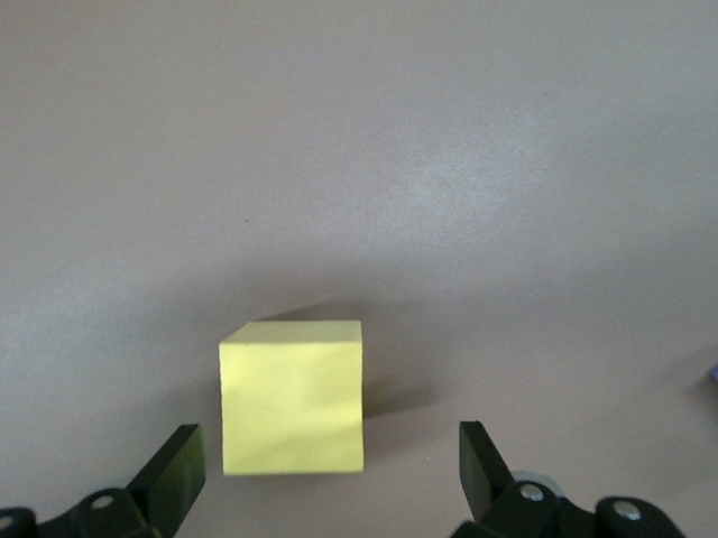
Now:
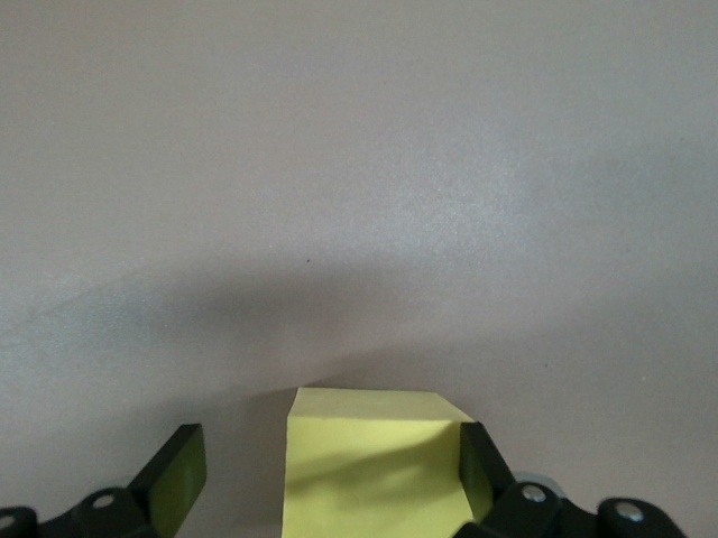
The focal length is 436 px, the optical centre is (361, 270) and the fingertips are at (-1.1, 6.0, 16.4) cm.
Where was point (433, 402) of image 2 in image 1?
[350, 329]
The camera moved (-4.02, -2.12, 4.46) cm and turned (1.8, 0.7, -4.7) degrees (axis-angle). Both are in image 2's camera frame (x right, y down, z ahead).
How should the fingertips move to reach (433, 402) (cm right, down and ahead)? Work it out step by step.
Match in image 1: (350, 329)
Lens distortion: small
Corrected for the turn = (350, 329) rotated by (-1.8, -0.7, 4.7) degrees = (339, 342)
Shift in x = 339 - 433 = -94 px
Pixels from centre = 339 - 361 = -22 px
Depth = (focal length * move right - pixels from centre * move ahead) / shift = (436 * (-4.02) - (-22) * 4.46) / (-94) = (-1752.72 - (-98.12)) / (-94) = -1654.6 / (-94) = 17.6 cm
Right of the camera = (x - centre x) * depth / focal length = (433 - 361) * 17.6 / 436 = 2.9 cm
Down from the camera = (y - centre y) * depth / focal length = (402 - 270) * 17.6 / 436 = 5.3 cm
From the fingertips = (right, down, depth) - fingertips = (2.9, 5.3, 17.6) - (-1.1, 6.0, 16.4) = (4.0, -0.7, 1.2) cm
Would closing now pinch that exact spot? maybe
